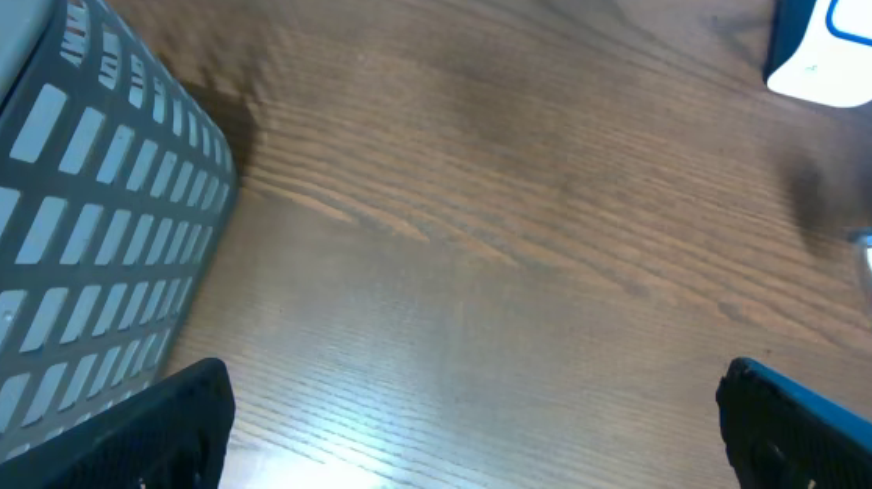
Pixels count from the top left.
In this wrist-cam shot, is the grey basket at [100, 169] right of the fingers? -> Nope.
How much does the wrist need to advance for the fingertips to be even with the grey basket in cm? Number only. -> 12.1
